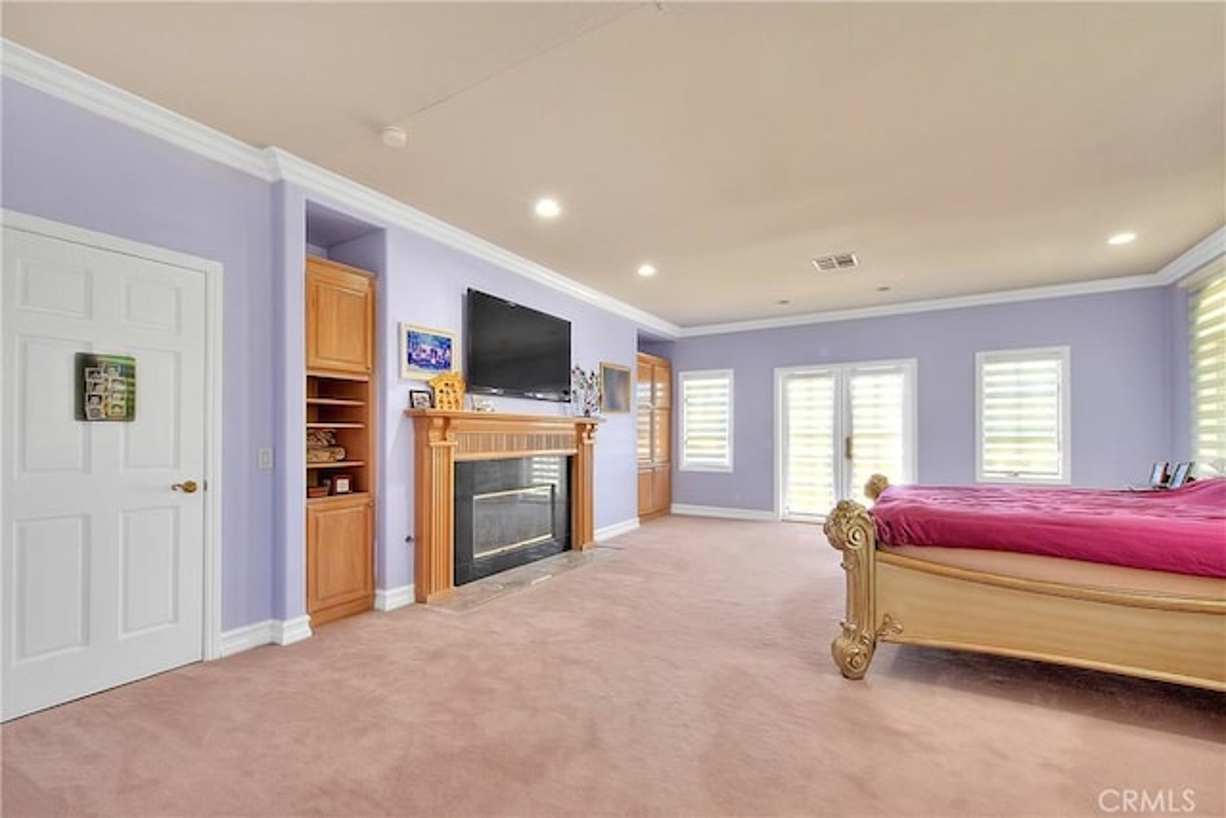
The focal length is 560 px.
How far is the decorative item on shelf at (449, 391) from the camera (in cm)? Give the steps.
Opposite edges: (447, 371), (447, 411)
Actual span ≈ 29.2 cm
Apparent span = 411 − 371 = 40 px
Depth = focal length × actual span ÷ apparent span = 560 × 29.2 ÷ 40 = 408.8 cm
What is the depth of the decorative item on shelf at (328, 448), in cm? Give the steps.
Opposite edges: (306, 452), (345, 452)
Actual span ≈ 25.8 cm
Apparent span = 345 − 306 = 39 px
Depth = focal length × actual span ÷ apparent span = 560 × 25.8 ÷ 39 = 370.5 cm
